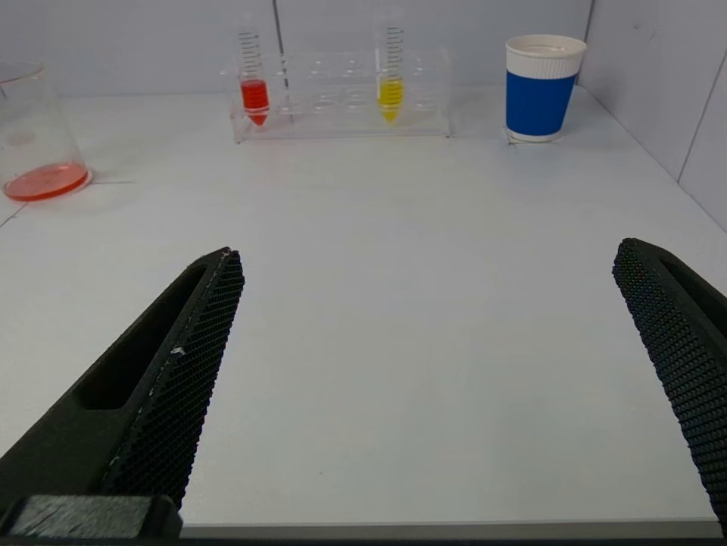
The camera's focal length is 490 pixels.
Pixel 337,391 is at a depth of 269 millimeters.
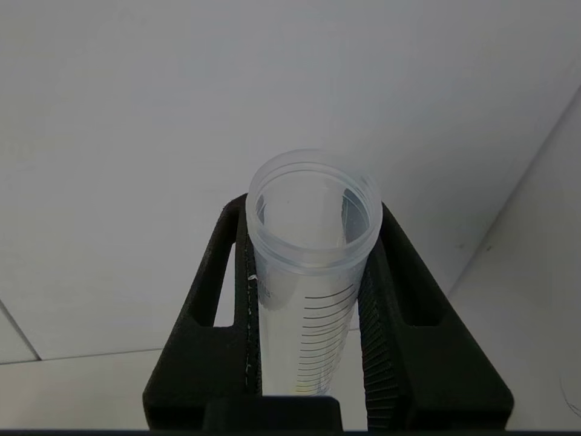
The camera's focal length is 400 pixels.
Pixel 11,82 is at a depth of 183 millimeters.
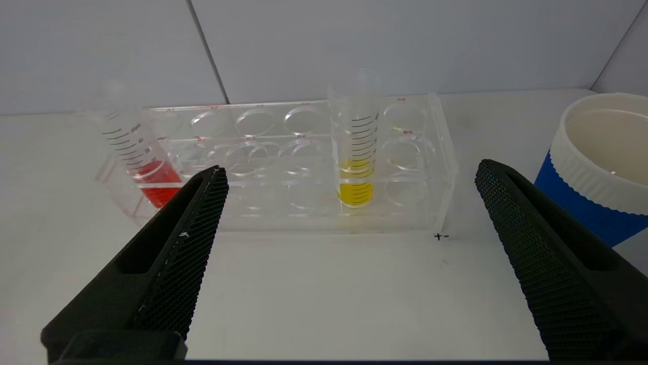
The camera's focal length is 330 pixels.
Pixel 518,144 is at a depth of 303 millimeters.
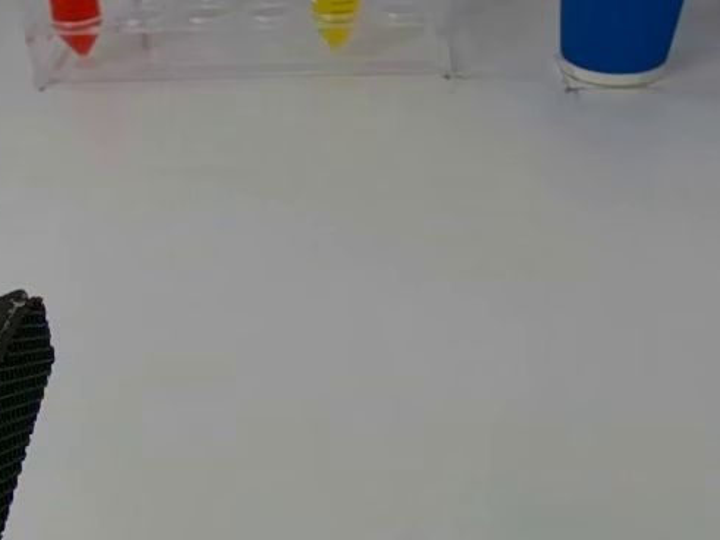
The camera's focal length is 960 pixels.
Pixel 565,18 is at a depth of 529 millimeters.
